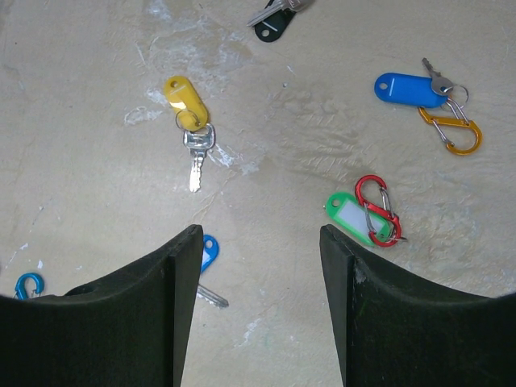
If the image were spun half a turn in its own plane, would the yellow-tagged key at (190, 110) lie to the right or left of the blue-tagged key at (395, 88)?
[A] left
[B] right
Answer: B
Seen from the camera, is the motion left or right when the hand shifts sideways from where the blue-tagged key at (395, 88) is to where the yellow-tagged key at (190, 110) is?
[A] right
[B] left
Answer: B
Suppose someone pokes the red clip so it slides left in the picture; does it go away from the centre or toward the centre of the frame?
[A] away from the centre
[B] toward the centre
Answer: B
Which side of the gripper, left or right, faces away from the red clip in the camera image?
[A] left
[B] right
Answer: A
